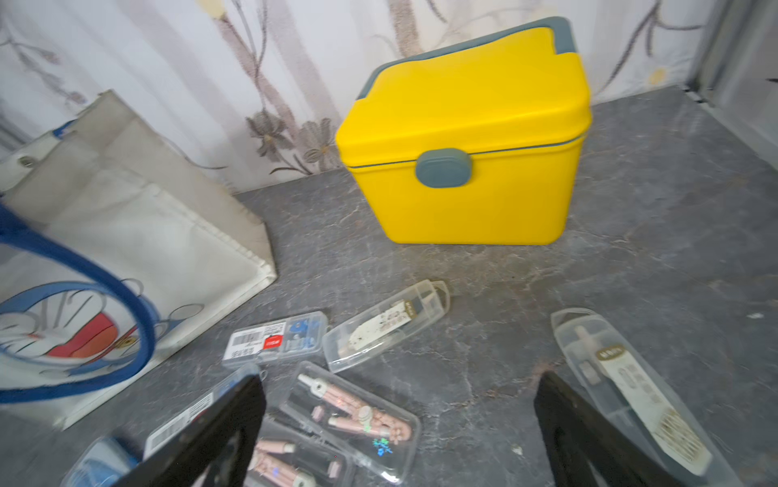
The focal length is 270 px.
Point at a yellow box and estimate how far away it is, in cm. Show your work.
Pixel: (463, 130)
Edges: (358, 184), (590, 118)
Size in the image = √((590 - 358)² + (184 - 118)²) = 241 px
Physical size ≈ 19.5 cm
Distance from the camera = focal length × physical size / size in the image = 270 × 19.5 / 241 = 21.8 cm
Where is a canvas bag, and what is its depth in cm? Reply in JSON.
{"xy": [112, 197], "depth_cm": 25.3}
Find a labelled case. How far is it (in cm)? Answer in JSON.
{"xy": [368, 428], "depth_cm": 23.3}
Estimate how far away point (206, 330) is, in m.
0.382
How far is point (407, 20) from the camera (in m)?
0.374
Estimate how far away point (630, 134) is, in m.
0.346
